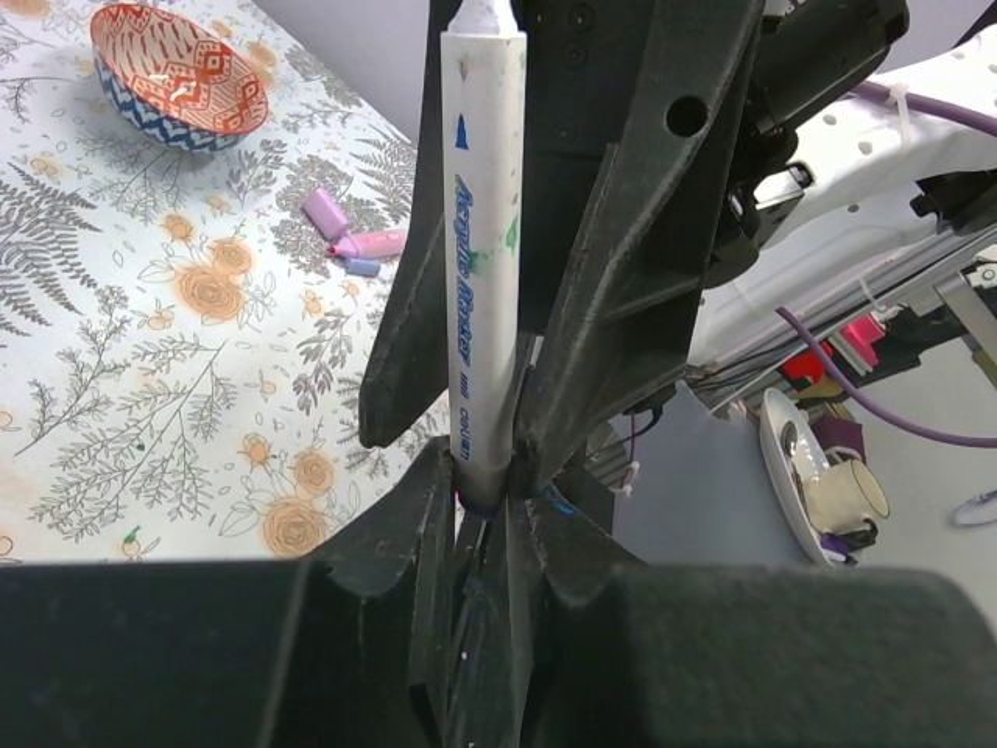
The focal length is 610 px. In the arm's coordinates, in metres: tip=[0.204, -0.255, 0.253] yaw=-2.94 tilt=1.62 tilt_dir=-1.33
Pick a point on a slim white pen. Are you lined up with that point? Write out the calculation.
Slim white pen: at (483, 45)
Where the gripper would land if it went straight down: (480, 453)
Offset right in the image ~ -0.056 m
Offset up in the image ~ 0.002 m
Image right, in the arm's axes = (cos(yaw), sin(yaw)) = (cos(-2.94), sin(-2.94)) = (-0.980, -0.200)
Image up, in the arm's axes = (-sin(yaw), cos(yaw)) = (0.200, -0.980)
Move = offset right * image right + offset up * image up = -0.056 * (-0.980, -0.200) + 0.002 * (0.200, -0.980) = (0.055, 0.009) m
New position = tip + move = (0.204, -0.255) + (0.055, 0.009) = (0.259, -0.246) m
Distance to move = sqrt(0.055**2 + 0.009**2) = 0.056 m
Lined up (within 0.02 m)? 0.056 >= 0.02, so no
